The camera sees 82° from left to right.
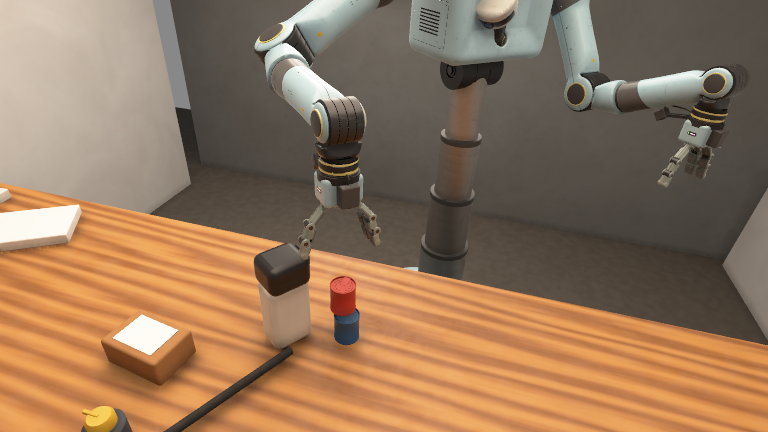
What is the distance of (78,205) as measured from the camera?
3.983 ft

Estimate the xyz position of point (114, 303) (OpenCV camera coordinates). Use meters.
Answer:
(-0.579, 0.188, 0.949)

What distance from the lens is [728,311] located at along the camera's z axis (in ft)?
6.973

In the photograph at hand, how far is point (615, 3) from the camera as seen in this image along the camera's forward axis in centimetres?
200.7

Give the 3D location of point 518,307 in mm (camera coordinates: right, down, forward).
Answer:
(305, 207, 1001)

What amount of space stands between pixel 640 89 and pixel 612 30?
1.273m

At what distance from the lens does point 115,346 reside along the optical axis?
78.2cm

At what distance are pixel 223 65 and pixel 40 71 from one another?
102.5cm

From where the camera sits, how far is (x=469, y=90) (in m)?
1.186

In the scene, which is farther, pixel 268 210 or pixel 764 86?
pixel 268 210

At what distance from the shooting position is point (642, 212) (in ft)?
8.097

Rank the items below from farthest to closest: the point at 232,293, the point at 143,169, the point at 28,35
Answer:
1. the point at 143,169
2. the point at 28,35
3. the point at 232,293

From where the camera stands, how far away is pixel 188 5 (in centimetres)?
255.2

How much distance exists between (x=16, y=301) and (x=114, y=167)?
153.0 centimetres

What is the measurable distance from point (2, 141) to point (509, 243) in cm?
238.4

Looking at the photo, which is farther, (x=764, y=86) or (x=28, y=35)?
(x=764, y=86)

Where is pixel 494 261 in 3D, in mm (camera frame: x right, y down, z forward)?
(591, 244, 2364)

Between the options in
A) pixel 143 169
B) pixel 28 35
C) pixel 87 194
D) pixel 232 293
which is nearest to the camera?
pixel 232 293

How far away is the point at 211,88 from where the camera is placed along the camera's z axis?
9.166 feet

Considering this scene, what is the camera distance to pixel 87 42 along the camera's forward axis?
200.0 centimetres

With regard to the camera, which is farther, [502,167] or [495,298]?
[502,167]

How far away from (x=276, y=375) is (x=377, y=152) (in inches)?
79.68

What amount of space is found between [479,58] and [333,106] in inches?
22.81
